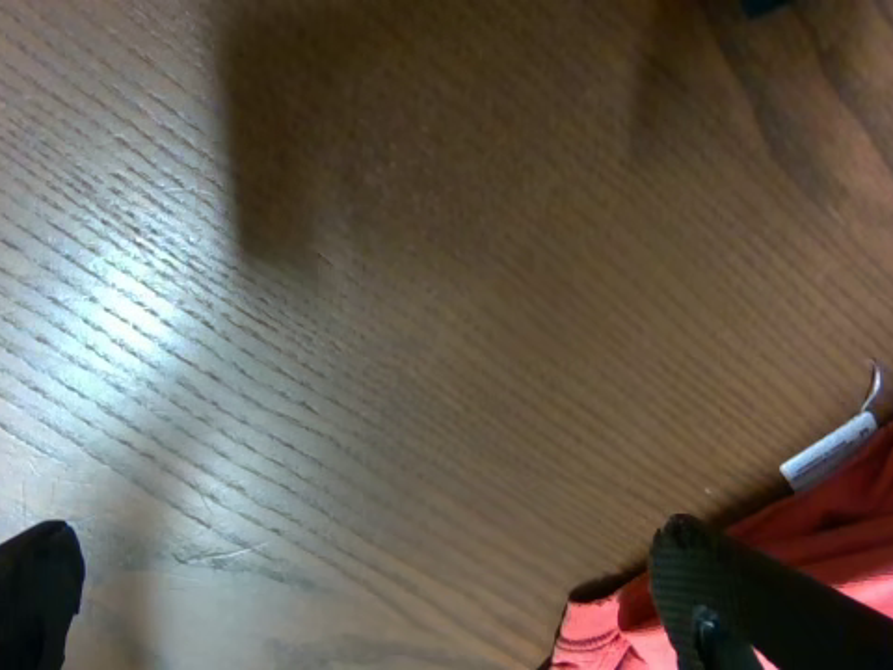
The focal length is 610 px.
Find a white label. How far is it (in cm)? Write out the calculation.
Location: (828, 453)
Opposite edges: (793, 488), (883, 385)
Size in pixels = sqrt((883 - 793)**2 + (488 - 385)**2) = 137 px
Physical size ~ 4.2 cm
Distance from the camera = focal length * physical size / size in pixels = 610 * 4.2 / 137 = 18.7 cm
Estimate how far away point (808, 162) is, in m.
0.156
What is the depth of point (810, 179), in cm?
15.8
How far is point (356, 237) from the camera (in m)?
0.154
